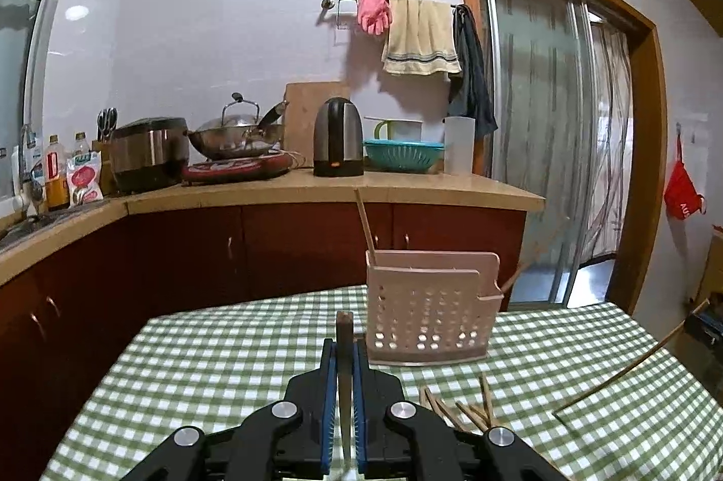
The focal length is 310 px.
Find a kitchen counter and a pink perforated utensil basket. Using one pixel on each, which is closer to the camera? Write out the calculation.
Kitchen counter: pixel (335, 187), depth ≈ 69.4 cm
Pink perforated utensil basket: pixel (426, 317), depth ≈ 38.6 cm
Compare the depths: 38.6 < 69.4
Closer to the camera: pink perforated utensil basket
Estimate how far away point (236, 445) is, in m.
0.06
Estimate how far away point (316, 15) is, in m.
0.96
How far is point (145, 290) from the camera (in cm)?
81.4
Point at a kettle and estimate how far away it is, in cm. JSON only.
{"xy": [338, 138], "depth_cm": 79.9}
